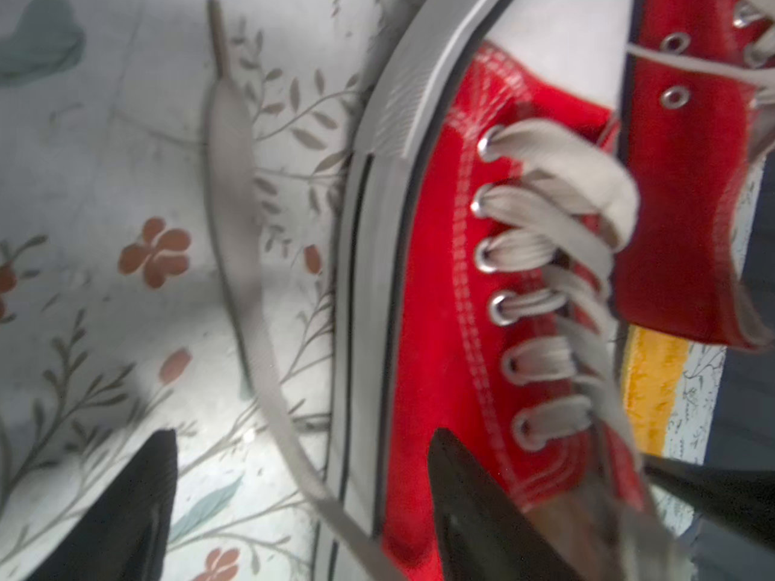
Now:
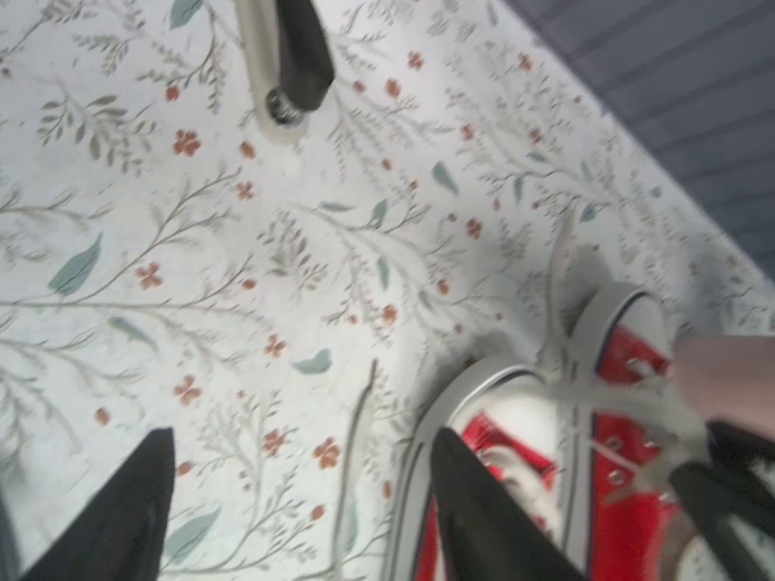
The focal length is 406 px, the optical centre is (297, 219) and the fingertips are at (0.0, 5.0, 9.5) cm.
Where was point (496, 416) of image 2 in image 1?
[521, 52]
